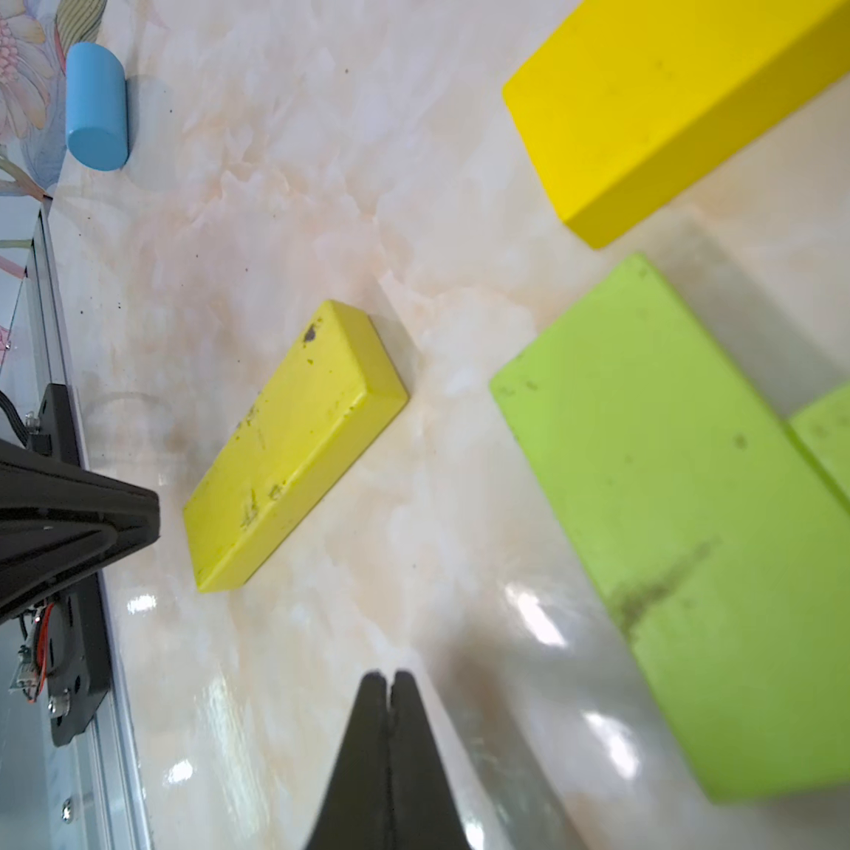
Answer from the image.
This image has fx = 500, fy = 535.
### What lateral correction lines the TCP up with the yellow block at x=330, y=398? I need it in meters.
Left: 0.016m.

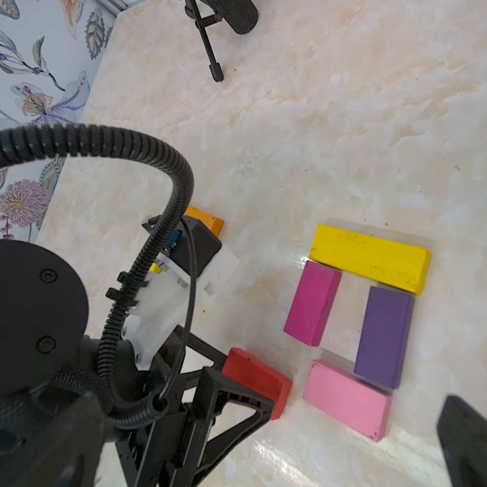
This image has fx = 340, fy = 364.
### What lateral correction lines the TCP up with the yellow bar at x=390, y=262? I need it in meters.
Right: 0.084m.

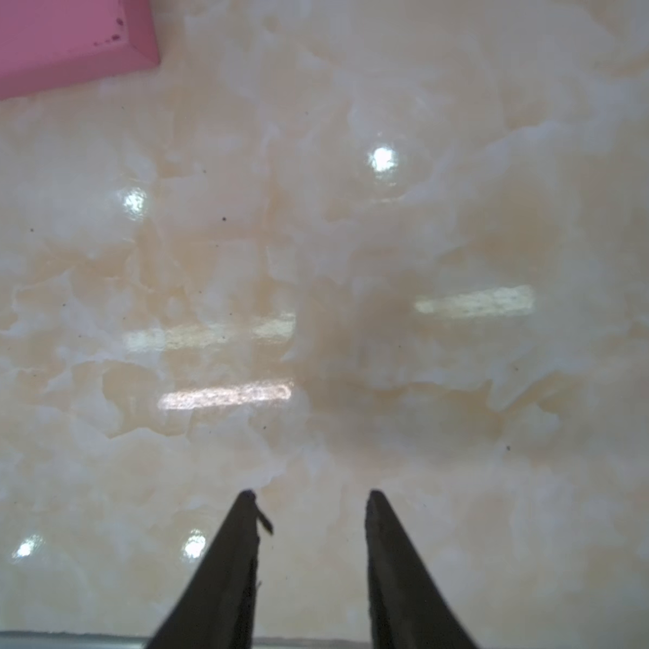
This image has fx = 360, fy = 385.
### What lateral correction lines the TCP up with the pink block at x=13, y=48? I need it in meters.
Left: 0.090m.

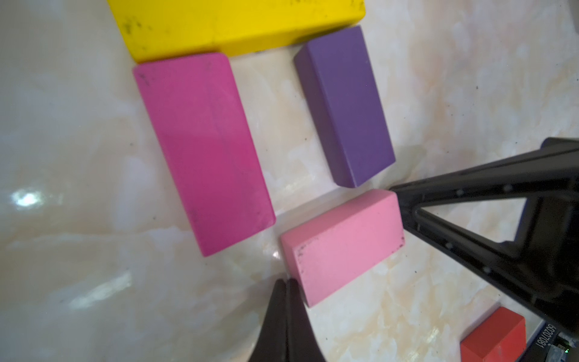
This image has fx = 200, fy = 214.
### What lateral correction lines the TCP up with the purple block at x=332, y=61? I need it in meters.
Right: 0.018m.

